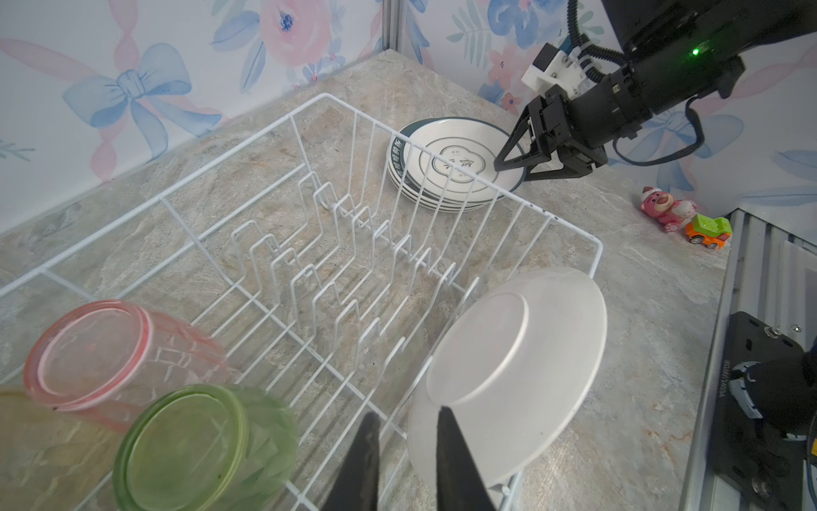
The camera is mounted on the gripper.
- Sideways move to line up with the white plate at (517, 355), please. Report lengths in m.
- right by 0.071 m
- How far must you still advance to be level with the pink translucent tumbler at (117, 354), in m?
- 0.076 m
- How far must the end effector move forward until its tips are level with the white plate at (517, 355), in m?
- 0.068 m
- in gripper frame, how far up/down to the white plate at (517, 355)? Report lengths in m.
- down by 0.037 m
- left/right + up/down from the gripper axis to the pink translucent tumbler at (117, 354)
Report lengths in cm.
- left by 17.5 cm; down by 3.9 cm
